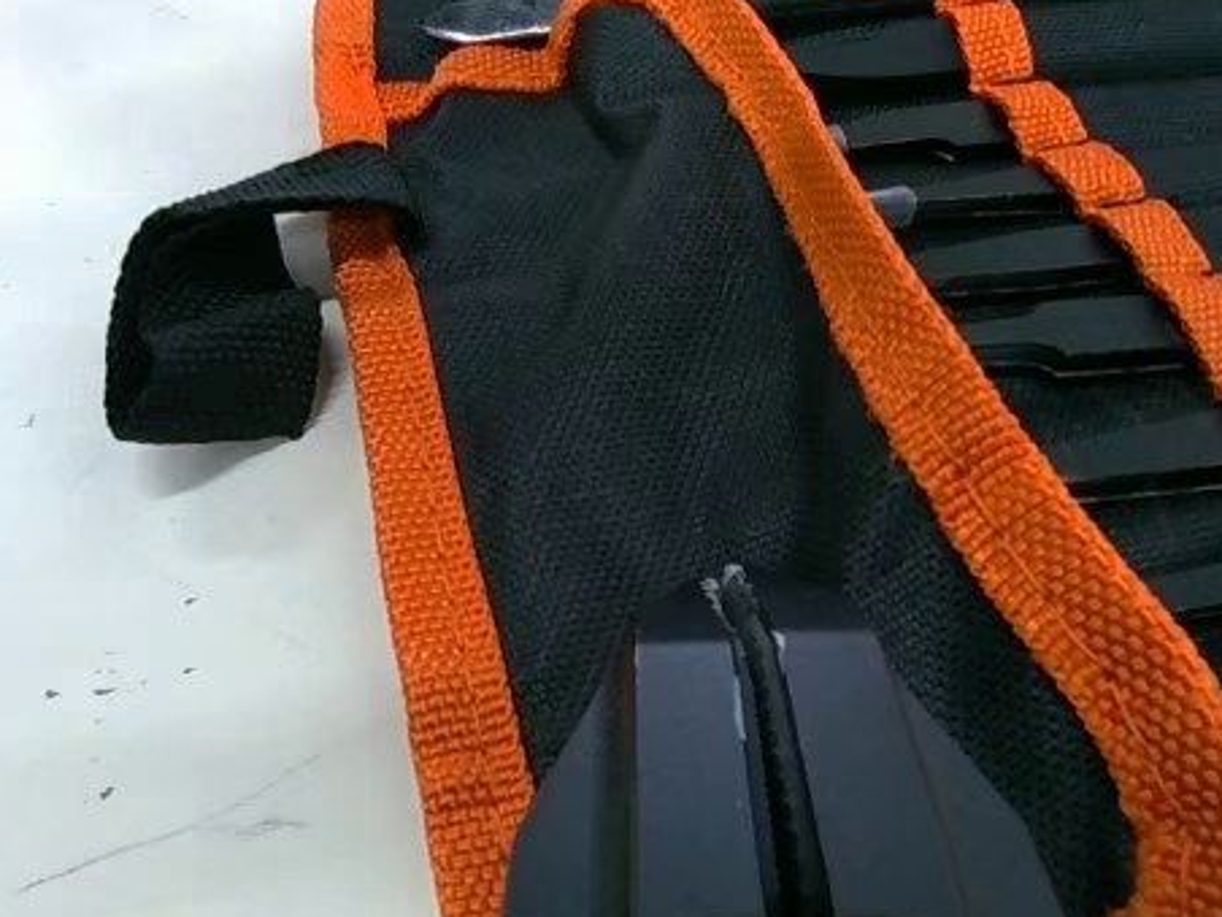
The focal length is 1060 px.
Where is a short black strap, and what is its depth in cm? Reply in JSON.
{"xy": [212, 334], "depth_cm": 11.5}
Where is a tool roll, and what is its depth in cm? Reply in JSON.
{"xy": [1023, 296], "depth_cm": 13.1}
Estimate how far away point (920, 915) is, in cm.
5.8
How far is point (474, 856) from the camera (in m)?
0.094
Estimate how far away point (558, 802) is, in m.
0.069
